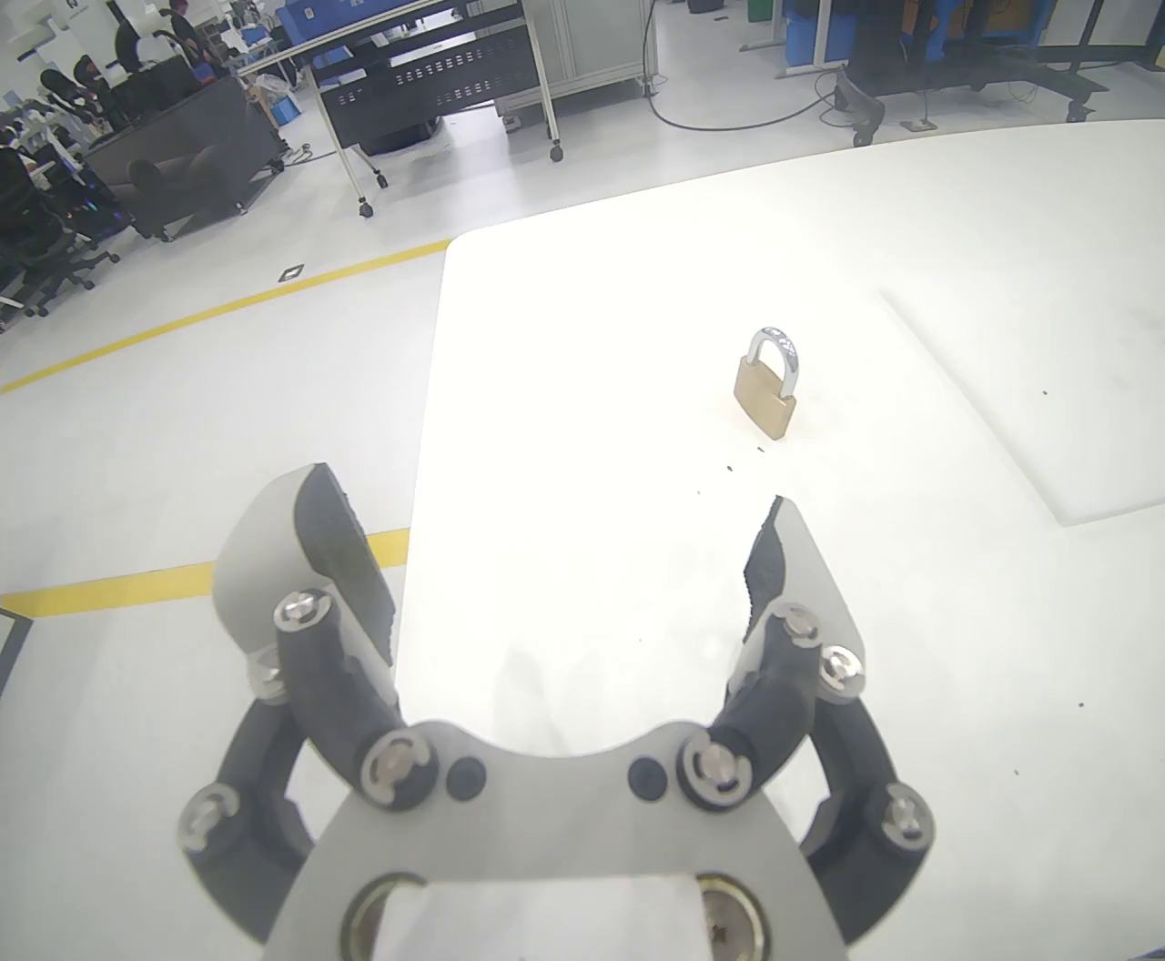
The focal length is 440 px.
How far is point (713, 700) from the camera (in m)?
0.204
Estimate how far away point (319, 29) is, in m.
1.854
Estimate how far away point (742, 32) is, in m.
2.973
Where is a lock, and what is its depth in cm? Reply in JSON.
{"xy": [768, 388], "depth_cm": 25.1}
